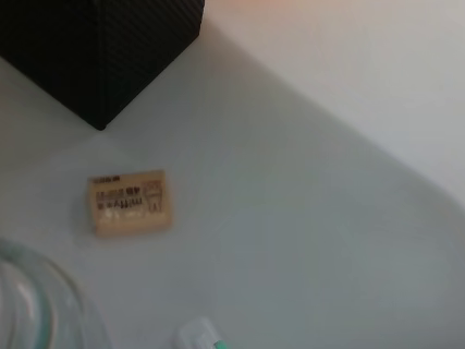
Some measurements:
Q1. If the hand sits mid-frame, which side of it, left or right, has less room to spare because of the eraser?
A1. left

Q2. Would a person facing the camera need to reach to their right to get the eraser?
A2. yes

